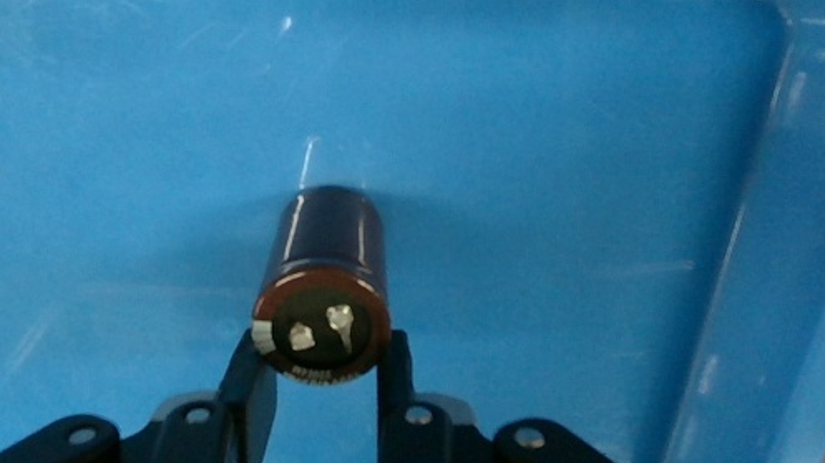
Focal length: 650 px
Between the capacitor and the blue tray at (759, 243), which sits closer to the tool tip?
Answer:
the capacitor
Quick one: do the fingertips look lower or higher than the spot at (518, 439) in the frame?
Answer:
higher
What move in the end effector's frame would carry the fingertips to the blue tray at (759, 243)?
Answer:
4.7 inches right / 1.4 inches up / 0.6 inches forward
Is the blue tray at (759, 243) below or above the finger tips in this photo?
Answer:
above
